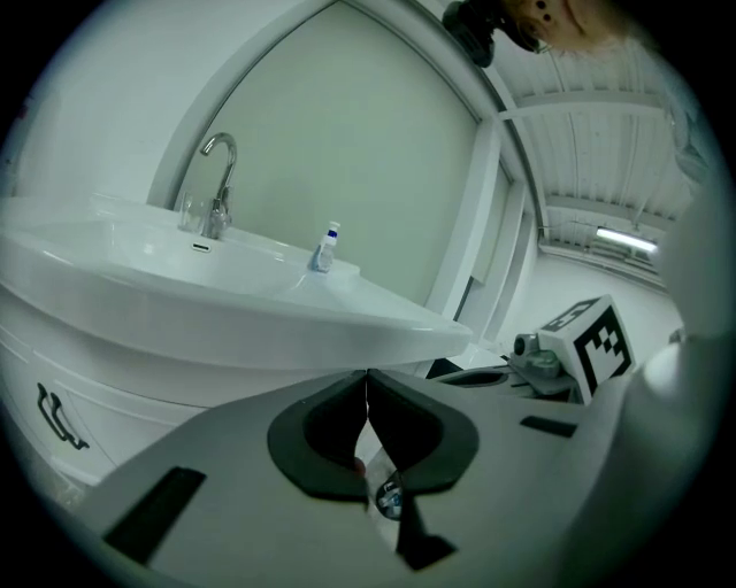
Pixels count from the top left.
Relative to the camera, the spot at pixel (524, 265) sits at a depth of 2179 mm.
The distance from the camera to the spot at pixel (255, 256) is 435 mm.
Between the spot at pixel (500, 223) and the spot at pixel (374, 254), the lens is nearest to the spot at pixel (374, 254).
